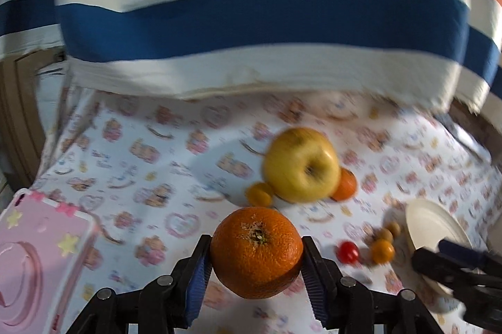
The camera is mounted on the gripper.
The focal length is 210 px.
(1) After rotating the image 180 degrees, would the large orange @ (256,245) be shown higher than the small yellow fruit @ (259,193)? Answer in JSON.
Solution: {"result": "yes"}
(2) To touch the large orange @ (256,245), would the camera have to travel farther than the small yellow fruit @ (259,193) is from it? Answer in JSON.
Solution: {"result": "no"}
(3) Calling sorted(objects, key=lambda o: o.y) on pixel coordinates with y pointing down, which is first, the small yellow fruit @ (259,193) or the large orange @ (256,245)? Answer in JSON.
Solution: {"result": "the small yellow fruit"}
